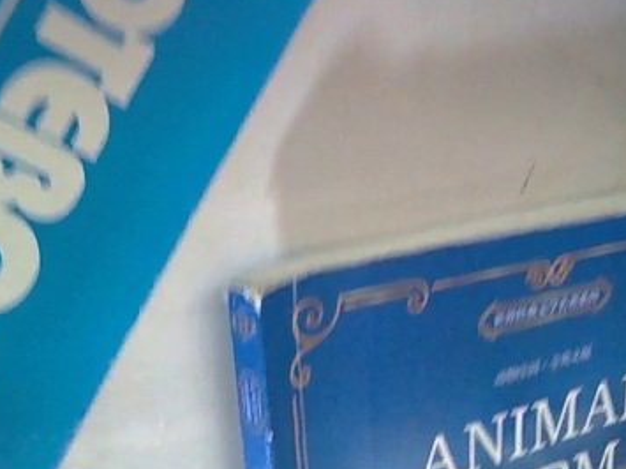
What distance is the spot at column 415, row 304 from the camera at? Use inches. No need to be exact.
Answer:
6
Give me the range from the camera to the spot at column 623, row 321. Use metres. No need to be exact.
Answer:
0.17
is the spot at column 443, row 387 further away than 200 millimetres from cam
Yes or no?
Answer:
no
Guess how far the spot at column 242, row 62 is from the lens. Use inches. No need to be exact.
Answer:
5
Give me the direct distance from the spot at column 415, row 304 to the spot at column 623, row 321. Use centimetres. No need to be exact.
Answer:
6
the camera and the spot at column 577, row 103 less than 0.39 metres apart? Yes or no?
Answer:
yes
